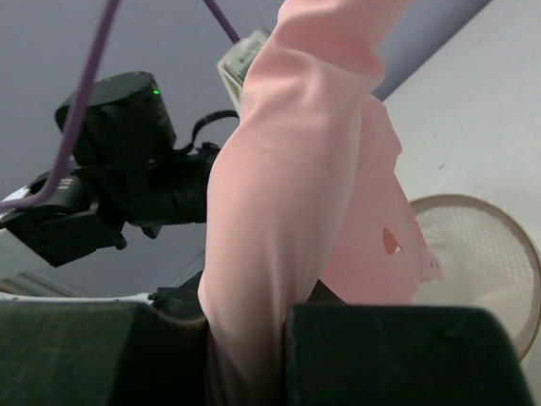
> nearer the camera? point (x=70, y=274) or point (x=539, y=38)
point (x=539, y=38)
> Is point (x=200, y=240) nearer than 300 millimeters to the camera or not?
No
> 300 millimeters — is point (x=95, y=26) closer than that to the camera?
No
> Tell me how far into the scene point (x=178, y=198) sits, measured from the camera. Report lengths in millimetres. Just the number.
283
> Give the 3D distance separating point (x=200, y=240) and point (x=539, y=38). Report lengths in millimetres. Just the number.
642
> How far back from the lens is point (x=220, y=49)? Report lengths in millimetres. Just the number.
590
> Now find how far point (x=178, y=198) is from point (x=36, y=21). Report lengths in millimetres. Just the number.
422
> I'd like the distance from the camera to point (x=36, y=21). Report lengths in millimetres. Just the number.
510
